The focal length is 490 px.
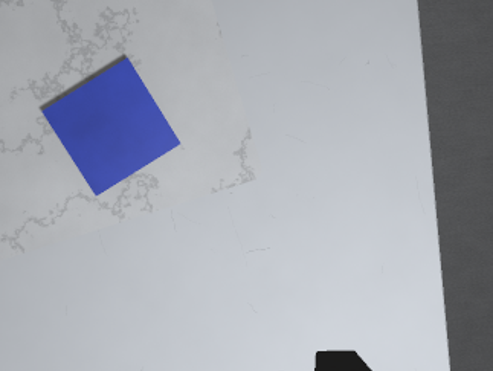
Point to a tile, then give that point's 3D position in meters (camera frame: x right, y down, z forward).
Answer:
[112, 127], at (-0.098, -0.042, 0.345)

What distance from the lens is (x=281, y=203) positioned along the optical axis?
38.7 cm

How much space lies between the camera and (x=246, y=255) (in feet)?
1.273

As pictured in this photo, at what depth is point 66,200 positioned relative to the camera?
0.353m

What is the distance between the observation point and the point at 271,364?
40.5cm

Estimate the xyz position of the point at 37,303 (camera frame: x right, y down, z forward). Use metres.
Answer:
(-0.160, 0.091, 0.361)

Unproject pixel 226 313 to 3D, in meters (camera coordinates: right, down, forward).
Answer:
(-0.018, 0.099, 0.392)

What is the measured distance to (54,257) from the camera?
14.11 inches

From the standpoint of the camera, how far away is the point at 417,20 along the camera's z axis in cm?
38.6

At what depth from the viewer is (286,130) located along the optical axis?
37.9 centimetres

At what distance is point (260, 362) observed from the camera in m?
0.404
